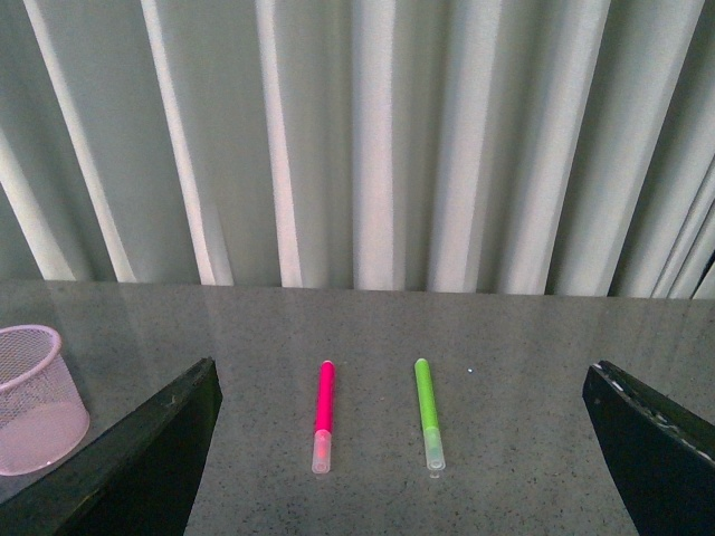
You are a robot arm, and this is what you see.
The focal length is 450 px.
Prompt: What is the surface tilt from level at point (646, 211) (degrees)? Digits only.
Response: 84

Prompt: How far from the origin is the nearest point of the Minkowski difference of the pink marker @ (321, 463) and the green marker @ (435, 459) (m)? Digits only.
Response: 0.09

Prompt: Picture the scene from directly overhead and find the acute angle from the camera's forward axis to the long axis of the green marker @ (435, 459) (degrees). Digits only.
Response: 1

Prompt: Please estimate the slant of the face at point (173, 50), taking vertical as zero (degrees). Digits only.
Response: 3

